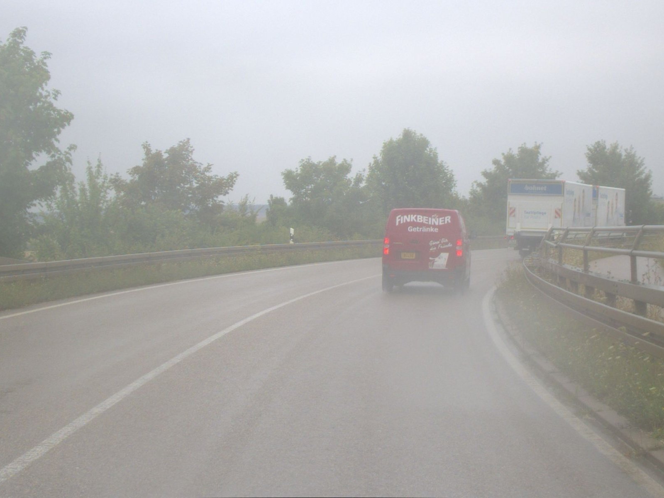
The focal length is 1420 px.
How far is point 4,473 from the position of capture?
851 centimetres

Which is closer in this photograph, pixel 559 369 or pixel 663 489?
pixel 663 489

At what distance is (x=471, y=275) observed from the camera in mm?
30901

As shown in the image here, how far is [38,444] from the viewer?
969 cm

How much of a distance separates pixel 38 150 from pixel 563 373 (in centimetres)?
2113

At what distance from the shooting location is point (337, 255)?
53.7 meters

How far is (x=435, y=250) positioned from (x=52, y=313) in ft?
35.2

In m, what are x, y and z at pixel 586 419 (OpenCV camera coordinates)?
(2.06, 1.37, 11.57)

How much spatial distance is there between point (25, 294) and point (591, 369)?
42.9ft

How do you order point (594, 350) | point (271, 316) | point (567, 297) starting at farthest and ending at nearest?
point (271, 316) → point (567, 297) → point (594, 350)

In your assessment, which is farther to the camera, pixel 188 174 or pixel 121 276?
pixel 188 174

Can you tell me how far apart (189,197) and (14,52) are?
16.7m

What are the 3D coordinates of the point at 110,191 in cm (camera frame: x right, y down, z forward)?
(-712, -183, 4558)

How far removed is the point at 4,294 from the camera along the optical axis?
22878 mm

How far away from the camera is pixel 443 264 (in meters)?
30.9

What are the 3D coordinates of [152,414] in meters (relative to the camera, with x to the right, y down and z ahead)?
(-1.45, 1.32, 11.43)

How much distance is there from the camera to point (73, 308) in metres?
23.6

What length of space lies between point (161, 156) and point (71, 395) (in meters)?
39.1

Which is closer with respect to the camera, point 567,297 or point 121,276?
point 567,297

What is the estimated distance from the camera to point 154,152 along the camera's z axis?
168ft

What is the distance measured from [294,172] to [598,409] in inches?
2285

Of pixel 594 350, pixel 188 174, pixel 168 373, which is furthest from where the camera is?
pixel 188 174

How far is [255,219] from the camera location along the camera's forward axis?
65459 millimetres
